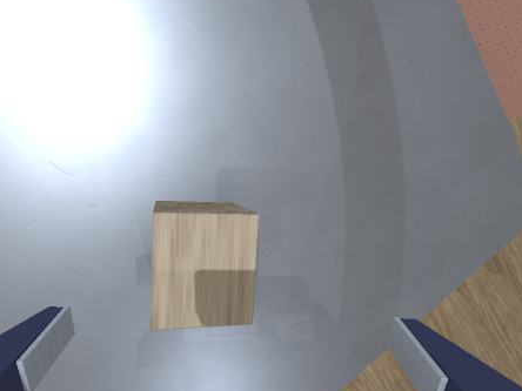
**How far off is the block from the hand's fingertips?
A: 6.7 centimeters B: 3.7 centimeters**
A: 6.7 centimeters

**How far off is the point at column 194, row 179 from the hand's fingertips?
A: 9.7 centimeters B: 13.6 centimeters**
B: 13.6 centimeters

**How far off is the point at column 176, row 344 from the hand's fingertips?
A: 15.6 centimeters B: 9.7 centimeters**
A: 15.6 centimeters

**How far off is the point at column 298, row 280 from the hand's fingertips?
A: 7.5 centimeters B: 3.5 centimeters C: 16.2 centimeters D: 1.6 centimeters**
C: 16.2 centimeters

